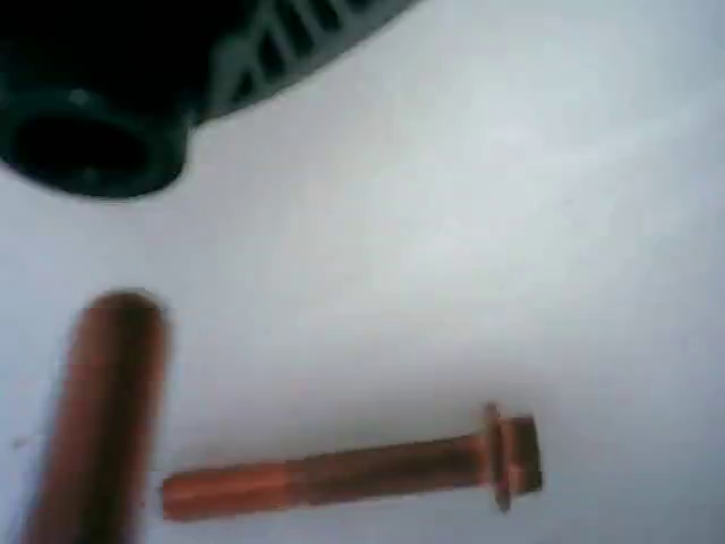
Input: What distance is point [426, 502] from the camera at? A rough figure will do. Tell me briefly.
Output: It's 187 millimetres away.
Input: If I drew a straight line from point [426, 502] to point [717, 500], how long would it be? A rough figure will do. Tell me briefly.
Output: They're about 117 millimetres apart.
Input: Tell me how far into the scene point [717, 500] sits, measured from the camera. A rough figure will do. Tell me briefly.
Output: The camera is 199 millimetres from point [717, 500].
